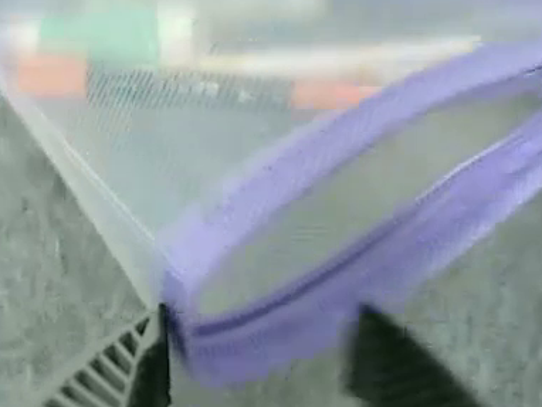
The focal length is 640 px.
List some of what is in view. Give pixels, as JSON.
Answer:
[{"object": "pouch", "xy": [193, 124]}]

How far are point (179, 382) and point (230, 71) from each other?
0.14m

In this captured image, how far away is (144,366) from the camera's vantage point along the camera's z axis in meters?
0.11

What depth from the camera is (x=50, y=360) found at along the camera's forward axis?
269 millimetres

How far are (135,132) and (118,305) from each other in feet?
0.28

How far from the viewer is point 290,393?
0.975 feet

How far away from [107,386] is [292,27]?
0.711 ft

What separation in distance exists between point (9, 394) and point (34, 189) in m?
0.09

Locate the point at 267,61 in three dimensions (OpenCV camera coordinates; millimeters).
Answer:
(-2, -59, 267)

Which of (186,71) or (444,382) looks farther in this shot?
(186,71)

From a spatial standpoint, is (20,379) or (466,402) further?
(20,379)

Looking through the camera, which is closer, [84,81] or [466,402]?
[466,402]

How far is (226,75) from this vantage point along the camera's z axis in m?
0.26

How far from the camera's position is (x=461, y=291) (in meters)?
0.33

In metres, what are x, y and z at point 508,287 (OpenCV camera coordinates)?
(0.119, 0.042, 0.334)

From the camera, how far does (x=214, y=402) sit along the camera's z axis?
287mm

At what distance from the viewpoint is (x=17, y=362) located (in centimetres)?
26.5

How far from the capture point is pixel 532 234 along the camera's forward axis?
0.34 m
